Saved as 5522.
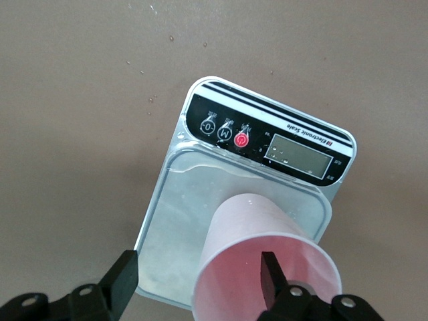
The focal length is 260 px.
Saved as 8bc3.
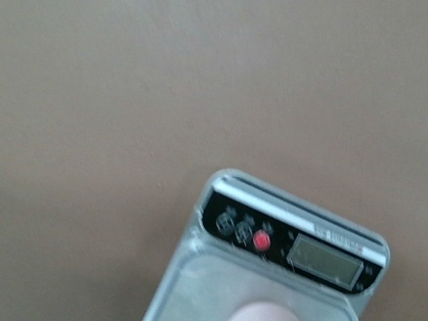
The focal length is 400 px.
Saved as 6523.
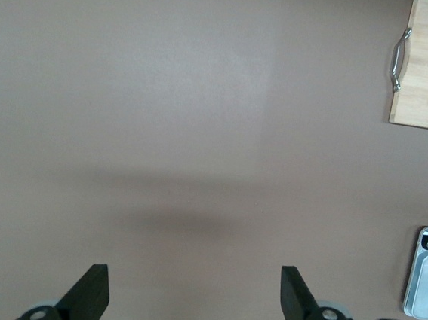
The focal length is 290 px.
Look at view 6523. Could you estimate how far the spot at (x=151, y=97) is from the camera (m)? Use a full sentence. The spot at (x=151, y=97) sits 0.531 meters from the camera.
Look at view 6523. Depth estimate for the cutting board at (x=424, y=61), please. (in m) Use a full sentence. The estimated depth of the cutting board at (x=424, y=61) from the camera is 0.555 meters.
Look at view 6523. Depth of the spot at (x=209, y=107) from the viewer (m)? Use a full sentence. In camera coordinates, the spot at (x=209, y=107) has a depth of 0.542 meters.
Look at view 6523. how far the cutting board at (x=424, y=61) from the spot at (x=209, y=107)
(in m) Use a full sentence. The spot at (x=209, y=107) lies at a distance from the cutting board at (x=424, y=61) of about 0.420 meters.
